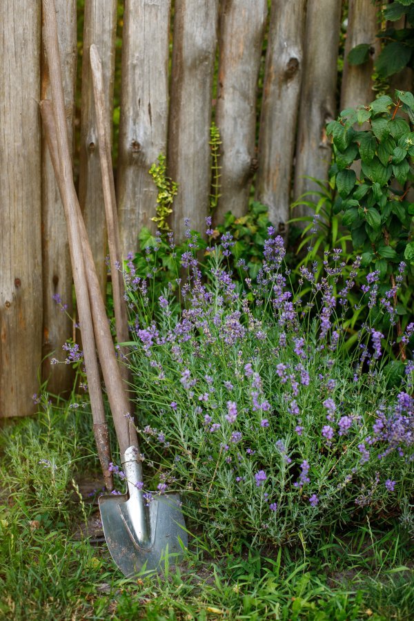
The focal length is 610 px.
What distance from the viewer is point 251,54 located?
10.8ft

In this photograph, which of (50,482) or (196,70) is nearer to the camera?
(50,482)

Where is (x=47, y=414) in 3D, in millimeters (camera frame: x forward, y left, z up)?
(2801, 727, -476)

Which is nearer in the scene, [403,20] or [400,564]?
[400,564]

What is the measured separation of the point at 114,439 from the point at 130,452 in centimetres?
41

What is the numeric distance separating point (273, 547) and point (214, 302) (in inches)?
40.1

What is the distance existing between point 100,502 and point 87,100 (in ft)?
6.42

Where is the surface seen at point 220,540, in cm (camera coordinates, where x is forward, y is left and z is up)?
(236, -5, -88)

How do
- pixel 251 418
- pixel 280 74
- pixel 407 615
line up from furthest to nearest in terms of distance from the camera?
pixel 280 74
pixel 251 418
pixel 407 615

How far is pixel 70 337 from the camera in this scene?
3303 millimetres

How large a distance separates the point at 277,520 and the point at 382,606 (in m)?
0.45

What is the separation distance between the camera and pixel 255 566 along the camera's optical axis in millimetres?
2146

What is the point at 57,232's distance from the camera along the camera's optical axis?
313cm

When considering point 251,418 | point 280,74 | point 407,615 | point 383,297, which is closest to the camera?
point 407,615

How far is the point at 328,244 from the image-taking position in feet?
11.1

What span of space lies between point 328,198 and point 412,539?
5.96ft

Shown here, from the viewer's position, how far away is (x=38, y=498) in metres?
2.53

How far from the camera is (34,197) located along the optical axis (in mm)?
3031

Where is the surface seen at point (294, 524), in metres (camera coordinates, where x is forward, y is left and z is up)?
(2.16, -0.31, -0.76)

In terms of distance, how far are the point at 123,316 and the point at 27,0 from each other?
1.55 m

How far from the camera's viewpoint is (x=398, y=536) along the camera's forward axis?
7.11 ft

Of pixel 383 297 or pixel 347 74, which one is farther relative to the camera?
pixel 347 74

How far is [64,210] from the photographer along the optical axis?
2.88 m
